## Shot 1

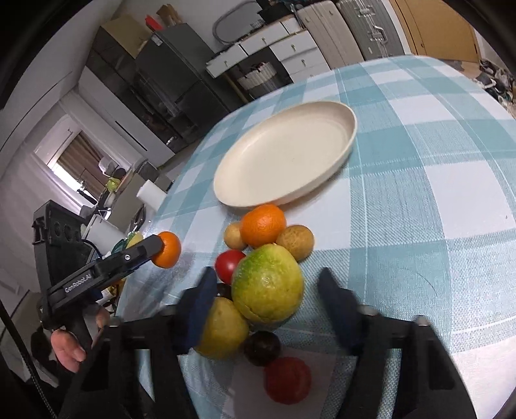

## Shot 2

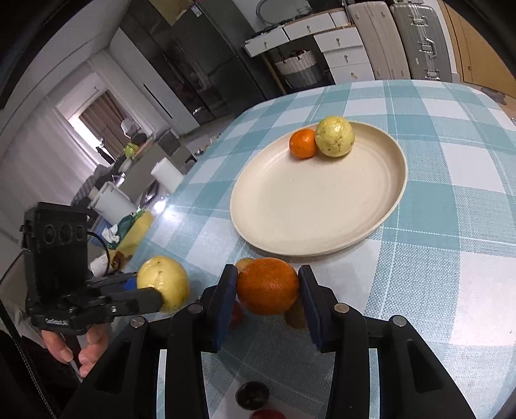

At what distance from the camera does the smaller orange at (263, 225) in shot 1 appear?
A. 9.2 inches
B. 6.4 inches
B.
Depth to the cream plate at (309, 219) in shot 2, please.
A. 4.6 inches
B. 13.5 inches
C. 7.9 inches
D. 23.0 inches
C.
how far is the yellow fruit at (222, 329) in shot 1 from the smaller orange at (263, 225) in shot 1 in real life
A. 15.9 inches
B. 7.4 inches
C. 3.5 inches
C.
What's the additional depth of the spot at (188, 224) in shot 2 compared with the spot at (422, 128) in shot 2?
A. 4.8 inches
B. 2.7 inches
A.
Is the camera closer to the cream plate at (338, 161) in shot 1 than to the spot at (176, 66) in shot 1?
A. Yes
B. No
A.
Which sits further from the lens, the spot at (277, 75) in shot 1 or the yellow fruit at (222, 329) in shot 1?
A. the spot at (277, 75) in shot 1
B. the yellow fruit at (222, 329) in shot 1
A.
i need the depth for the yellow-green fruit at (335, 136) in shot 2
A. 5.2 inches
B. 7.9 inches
B.
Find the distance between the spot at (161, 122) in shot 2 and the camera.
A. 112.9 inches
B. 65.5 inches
A.
